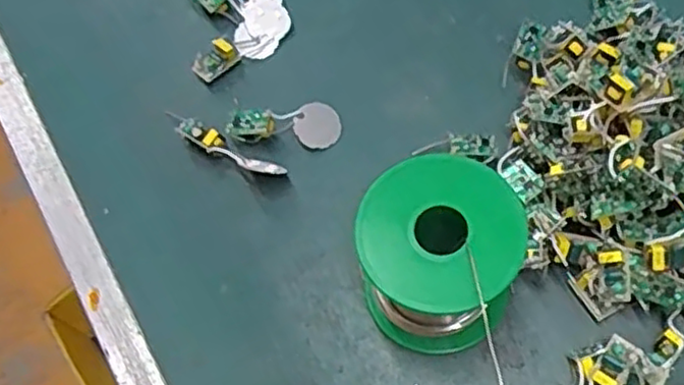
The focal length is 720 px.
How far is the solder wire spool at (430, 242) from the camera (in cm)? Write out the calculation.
Endpoints: (437, 152), (437, 355)
Real size: about 9.1 cm
Apparent size = 355 - 152 = 203 px
Distance = focal length * real size / apparent size = 720 * 9.1 / 203 = 32.3 cm
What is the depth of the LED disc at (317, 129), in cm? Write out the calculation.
Endpoints: (292, 126), (342, 126)
Real size: about 2.7 cm
Apparent size = 342 - 292 = 50 px
Distance = focal length * real size / apparent size = 720 * 2.7 / 50 = 38.9 cm
